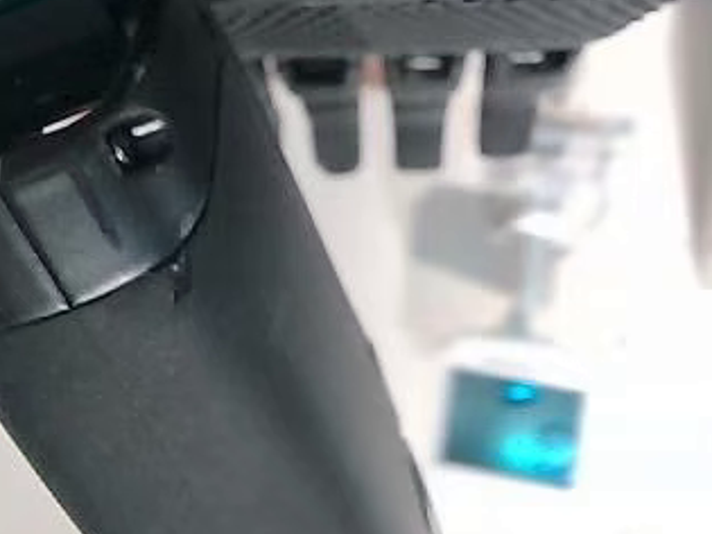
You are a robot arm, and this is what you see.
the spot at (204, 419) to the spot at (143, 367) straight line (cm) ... 0.8
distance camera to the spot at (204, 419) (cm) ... 6.6
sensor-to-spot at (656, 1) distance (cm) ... 7.3
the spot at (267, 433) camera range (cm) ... 7.0
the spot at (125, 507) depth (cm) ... 7.0
